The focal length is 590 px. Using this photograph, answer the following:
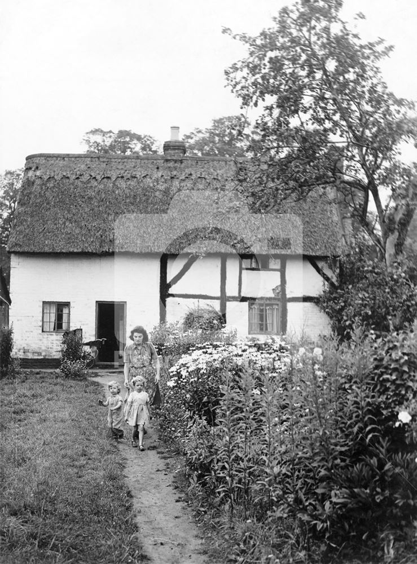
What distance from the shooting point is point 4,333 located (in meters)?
14.2

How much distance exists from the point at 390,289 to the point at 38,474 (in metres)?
8.75

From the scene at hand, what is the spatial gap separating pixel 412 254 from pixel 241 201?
3327 mm

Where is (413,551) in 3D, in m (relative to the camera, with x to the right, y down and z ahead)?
(1.26, 1.66, 3.64)

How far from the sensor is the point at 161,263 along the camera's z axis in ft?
54.2

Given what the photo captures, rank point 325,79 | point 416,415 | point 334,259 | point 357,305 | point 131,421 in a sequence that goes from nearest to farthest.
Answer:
1. point 416,415
2. point 131,421
3. point 325,79
4. point 357,305
5. point 334,259

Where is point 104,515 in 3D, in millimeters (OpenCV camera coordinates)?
(-868, 1945, 4934)

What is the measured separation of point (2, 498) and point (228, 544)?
6.31 feet

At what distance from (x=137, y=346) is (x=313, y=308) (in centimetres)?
936

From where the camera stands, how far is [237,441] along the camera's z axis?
491cm

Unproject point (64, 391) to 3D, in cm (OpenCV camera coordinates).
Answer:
(-282, 214, 1160)

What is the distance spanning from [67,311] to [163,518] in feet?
39.2

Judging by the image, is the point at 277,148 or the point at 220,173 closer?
the point at 277,148

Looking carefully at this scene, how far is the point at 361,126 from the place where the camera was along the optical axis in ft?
31.6

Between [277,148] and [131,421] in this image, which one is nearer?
[131,421]

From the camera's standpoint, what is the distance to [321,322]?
16.8 m

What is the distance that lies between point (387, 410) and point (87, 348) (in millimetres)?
12969

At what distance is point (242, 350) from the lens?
7.16 metres

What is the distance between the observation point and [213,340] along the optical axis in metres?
10.2

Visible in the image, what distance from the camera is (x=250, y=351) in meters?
6.93

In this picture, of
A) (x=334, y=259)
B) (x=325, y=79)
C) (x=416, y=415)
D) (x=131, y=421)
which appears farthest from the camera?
(x=334, y=259)

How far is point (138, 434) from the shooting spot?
7.89m

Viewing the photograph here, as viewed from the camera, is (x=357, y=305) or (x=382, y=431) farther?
(x=357, y=305)
